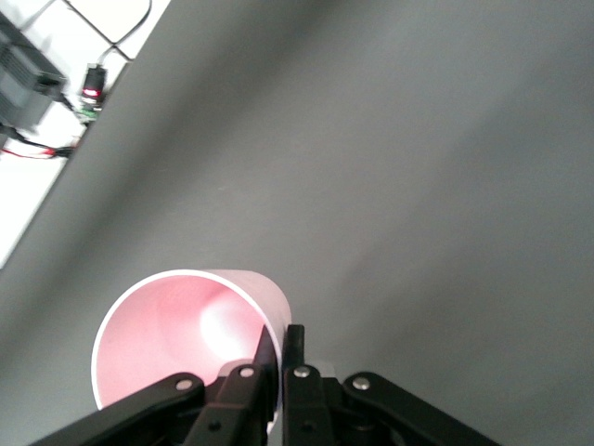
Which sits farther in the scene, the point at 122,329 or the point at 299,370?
the point at 122,329

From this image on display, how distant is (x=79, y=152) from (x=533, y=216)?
749 millimetres

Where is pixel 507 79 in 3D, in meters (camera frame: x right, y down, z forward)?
(0.284, -0.198, 0.487)

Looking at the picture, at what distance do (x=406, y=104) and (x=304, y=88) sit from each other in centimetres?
15.2

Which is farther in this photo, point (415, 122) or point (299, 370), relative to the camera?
point (415, 122)

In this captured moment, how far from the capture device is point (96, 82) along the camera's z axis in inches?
23.44

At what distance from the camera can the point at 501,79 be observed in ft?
1.600

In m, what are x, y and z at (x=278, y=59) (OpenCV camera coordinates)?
(-0.031, -0.247, 0.537)

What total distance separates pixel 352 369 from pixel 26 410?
74.1cm

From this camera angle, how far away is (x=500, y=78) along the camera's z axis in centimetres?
48.8

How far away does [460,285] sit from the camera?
0.560 metres

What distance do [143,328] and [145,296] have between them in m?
0.020

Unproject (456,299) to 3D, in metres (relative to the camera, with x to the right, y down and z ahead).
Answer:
(0.248, 0.119, 0.566)

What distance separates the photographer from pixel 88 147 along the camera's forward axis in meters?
0.627

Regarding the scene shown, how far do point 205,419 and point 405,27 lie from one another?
0.546 metres

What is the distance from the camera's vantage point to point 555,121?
0.487 metres

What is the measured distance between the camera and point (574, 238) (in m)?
0.514

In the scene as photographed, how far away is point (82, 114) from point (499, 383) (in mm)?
833

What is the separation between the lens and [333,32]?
51.5 centimetres

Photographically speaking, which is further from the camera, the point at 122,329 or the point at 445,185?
the point at 445,185

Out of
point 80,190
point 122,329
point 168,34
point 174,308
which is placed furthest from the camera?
point 80,190

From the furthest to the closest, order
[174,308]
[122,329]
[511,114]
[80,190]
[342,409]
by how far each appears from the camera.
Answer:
[80,190] > [511,114] > [174,308] > [122,329] > [342,409]

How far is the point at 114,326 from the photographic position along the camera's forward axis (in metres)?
0.173
